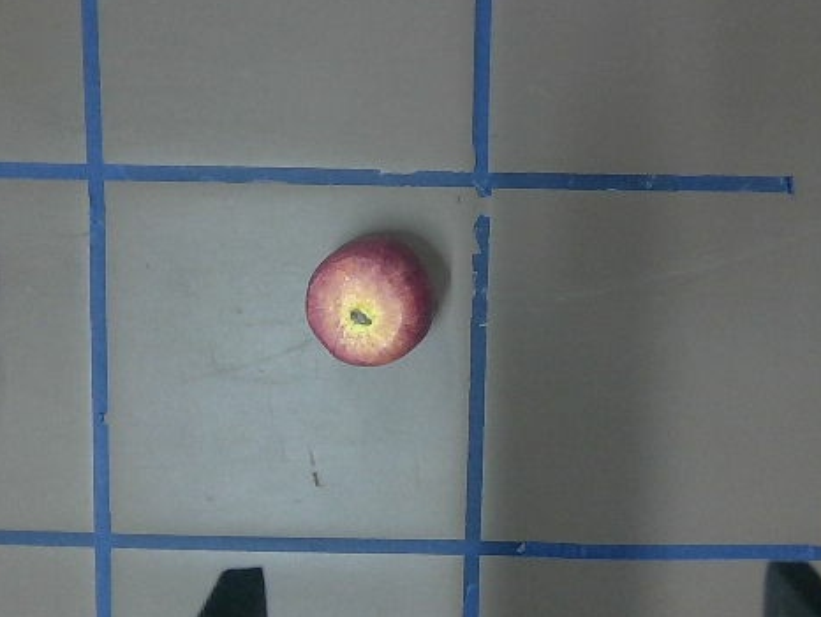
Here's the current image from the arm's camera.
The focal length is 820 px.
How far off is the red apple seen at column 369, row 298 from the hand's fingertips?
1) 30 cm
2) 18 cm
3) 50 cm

1

